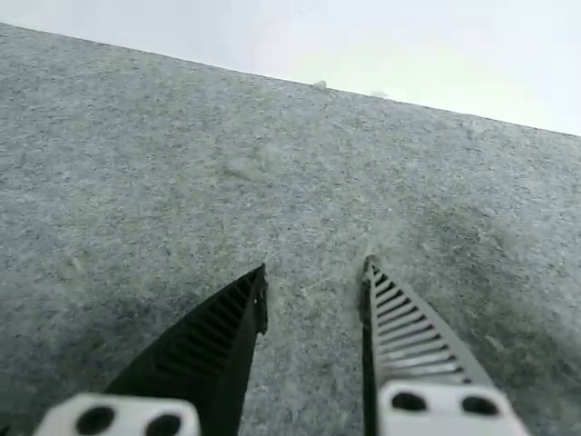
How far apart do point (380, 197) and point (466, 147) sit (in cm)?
12.4

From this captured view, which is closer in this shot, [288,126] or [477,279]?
[477,279]

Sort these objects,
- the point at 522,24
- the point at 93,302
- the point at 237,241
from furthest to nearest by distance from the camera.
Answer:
the point at 522,24 > the point at 237,241 > the point at 93,302

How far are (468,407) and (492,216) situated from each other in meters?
0.264

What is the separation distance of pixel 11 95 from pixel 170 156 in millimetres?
153

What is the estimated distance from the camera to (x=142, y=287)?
0.727 feet

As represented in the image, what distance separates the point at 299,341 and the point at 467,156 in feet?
0.803

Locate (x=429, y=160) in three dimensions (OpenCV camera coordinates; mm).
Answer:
(119, -48, 350)

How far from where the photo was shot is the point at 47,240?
23.6cm

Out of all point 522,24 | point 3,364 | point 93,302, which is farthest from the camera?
point 522,24

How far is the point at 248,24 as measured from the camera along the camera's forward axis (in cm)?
39.1

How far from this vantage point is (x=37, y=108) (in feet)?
1.074

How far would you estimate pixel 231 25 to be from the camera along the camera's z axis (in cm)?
39.4

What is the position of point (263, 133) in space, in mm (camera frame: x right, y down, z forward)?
(-23, -70, 344)

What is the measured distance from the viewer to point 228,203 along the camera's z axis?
0.278m

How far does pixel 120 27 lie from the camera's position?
41.2 cm

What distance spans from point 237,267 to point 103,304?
7.3 cm

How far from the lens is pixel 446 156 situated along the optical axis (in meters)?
0.358

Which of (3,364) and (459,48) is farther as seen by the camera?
(459,48)

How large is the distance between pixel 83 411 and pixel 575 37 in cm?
44.8

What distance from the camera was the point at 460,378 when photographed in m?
0.081

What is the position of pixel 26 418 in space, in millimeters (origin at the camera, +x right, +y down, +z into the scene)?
(-110, 84, 169)

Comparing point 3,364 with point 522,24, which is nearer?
point 3,364
